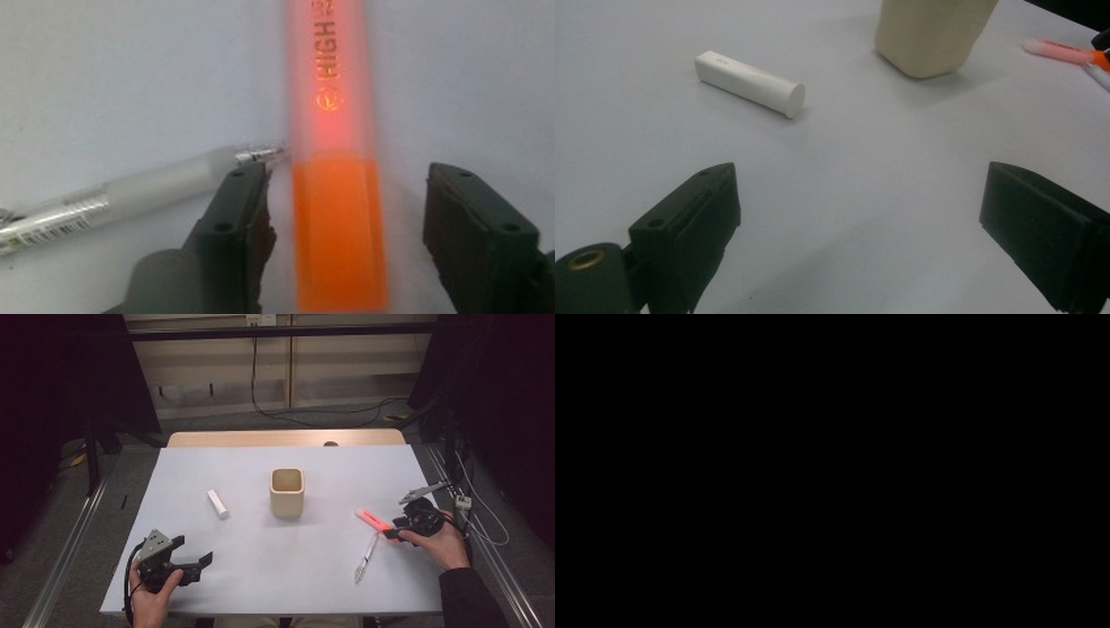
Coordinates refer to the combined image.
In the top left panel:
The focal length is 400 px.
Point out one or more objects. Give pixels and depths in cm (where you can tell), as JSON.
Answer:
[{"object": "clear pen", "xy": [93, 199]}, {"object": "highlighter", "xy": [336, 177], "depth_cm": 10.8}]

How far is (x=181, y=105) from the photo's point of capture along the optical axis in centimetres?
13.7

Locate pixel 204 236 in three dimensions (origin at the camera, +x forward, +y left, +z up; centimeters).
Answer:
(7.1, 1.2, -1.4)

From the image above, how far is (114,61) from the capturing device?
0.145 meters

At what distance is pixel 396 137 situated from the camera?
0.123m

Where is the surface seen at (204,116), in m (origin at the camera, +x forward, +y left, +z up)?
(0.135, 0.023, 0.013)

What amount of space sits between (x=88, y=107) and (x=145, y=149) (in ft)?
0.088

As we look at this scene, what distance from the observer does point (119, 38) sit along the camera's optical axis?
0.483 feet

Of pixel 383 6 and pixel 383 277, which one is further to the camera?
pixel 383 6

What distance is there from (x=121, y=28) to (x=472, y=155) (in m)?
0.126

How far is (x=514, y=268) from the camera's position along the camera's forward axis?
0.065 meters

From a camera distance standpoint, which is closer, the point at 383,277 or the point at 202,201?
the point at 383,277

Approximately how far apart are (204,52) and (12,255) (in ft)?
0.293

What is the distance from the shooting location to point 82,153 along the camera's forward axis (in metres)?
0.138

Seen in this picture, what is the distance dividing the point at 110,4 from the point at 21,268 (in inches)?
3.71

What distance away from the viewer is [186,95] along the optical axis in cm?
13.8

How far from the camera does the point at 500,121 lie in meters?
0.119
